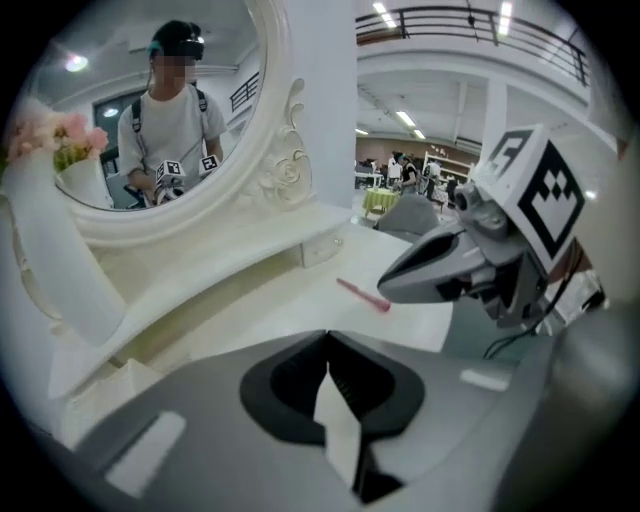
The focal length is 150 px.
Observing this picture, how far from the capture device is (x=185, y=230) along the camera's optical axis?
0.673 feet

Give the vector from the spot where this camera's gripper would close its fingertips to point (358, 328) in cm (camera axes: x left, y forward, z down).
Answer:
(-4.8, 11.0, 6.3)

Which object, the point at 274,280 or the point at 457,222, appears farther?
the point at 274,280

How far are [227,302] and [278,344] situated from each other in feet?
0.780

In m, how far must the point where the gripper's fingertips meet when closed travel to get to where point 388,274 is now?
0.081

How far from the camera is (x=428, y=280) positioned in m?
0.106

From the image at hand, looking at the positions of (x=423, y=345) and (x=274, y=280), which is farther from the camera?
(x=274, y=280)

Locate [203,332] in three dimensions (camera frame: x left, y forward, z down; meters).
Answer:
(0.201, 0.198, 0.131)

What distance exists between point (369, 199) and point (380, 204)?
219 mm

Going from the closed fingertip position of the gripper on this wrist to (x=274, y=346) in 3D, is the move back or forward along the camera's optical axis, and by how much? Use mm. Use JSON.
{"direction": "back", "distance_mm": 35}

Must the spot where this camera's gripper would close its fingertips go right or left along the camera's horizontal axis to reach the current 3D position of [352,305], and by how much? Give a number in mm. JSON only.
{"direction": "right", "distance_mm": 44}

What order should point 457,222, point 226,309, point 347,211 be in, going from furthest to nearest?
point 347,211, point 226,309, point 457,222

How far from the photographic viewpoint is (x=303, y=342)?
82 millimetres

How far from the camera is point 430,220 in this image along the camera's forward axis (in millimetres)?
931

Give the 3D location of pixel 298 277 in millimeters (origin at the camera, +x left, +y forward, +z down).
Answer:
(52, 314, 48)

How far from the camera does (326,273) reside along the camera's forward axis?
32.5 cm

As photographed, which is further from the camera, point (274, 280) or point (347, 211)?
point (347, 211)

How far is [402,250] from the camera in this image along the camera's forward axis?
15.91 inches

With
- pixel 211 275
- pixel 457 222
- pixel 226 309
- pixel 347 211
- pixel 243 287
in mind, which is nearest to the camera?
pixel 457 222

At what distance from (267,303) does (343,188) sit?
1.703 ft

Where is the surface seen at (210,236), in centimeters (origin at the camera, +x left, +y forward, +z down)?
(21.7, 25.0, -3.5)

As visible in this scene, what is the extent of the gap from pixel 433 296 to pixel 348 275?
0.216 m

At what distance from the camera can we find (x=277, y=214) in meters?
0.356

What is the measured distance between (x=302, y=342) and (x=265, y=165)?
1.087 feet

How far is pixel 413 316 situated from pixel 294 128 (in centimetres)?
46.3

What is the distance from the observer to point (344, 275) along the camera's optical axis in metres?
0.321

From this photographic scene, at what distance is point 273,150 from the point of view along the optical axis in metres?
0.275
